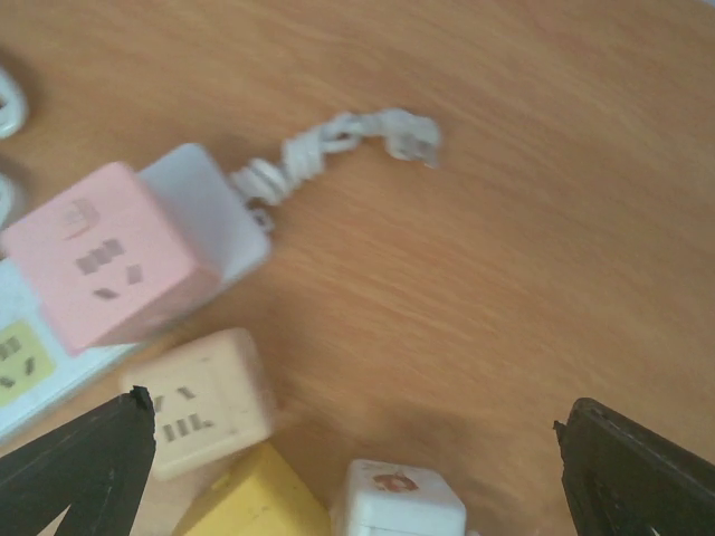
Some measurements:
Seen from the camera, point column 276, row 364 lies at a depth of 267mm.
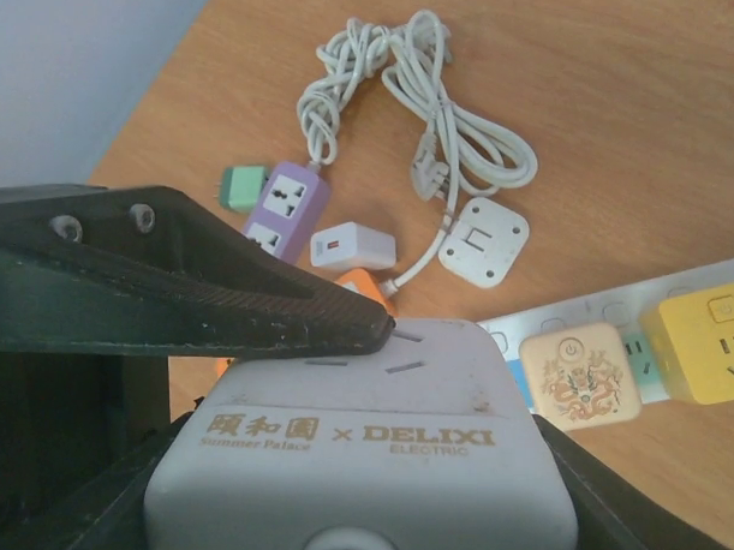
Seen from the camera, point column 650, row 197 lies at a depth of 362mm.
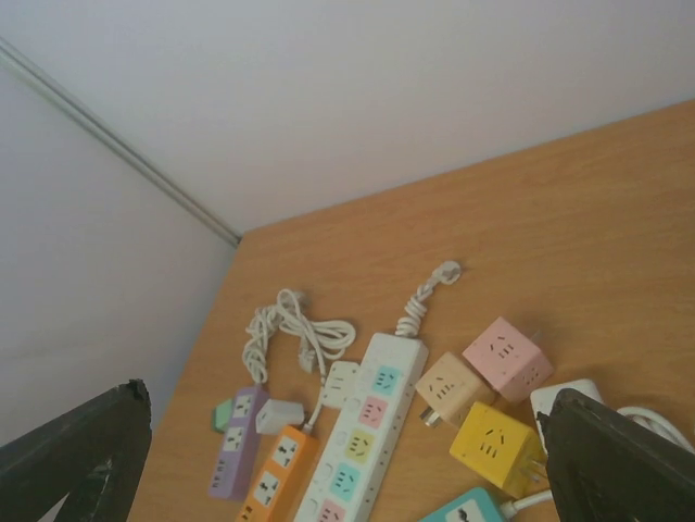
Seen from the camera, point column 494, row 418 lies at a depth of 403mm.
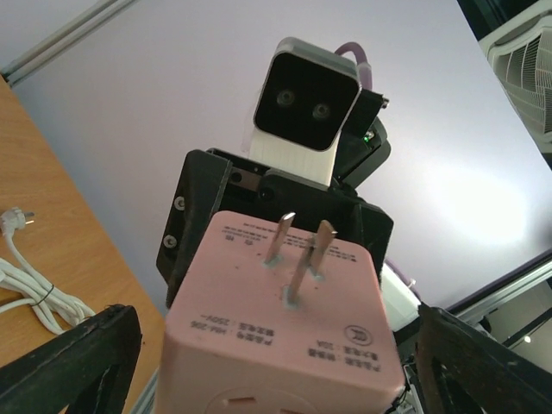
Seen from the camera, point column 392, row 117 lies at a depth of 756mm.
